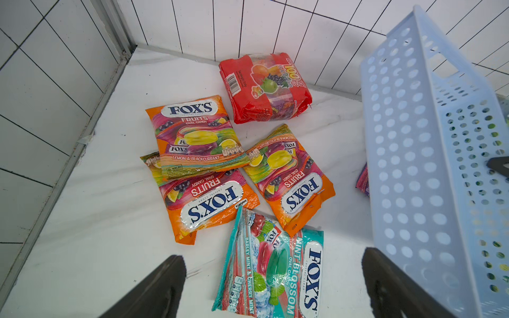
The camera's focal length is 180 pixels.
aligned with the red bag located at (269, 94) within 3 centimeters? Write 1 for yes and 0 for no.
0
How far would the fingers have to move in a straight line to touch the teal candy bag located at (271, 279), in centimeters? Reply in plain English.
The distance separating the teal candy bag located at (271, 279) from the fingertips is 21.9 centimeters.
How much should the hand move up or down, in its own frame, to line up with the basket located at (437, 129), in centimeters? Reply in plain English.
The TCP, moving up or down in the gripper frame to center on the basket located at (437, 129), needs to go 3.9 centimeters up.
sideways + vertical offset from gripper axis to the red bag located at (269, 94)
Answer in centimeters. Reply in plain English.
To center the red bag located at (269, 94) on the tool axis, the gripper moves 1.5 centimeters to the right and 3.8 centimeters up.
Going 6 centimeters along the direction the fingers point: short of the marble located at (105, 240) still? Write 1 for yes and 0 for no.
1
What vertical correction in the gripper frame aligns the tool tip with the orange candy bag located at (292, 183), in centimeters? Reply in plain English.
The up/down offset of the orange candy bag located at (292, 183) from the tool axis, in the end effector's frame, is 9.2 centimeters down.
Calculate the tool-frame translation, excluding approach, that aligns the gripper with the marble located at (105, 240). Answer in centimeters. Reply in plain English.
To line the gripper up with the marble located at (105, 240) in its own frame, it should move 22.2 centimeters to the left and 12.1 centimeters down.
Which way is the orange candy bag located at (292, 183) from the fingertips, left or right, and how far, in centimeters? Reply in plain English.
The left/right gap between the gripper fingers and the orange candy bag located at (292, 183) measures 5.5 centimeters to the right.
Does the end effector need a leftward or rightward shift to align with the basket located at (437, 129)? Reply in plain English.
To grasp the basket located at (437, 129), the jaws have to slide right.
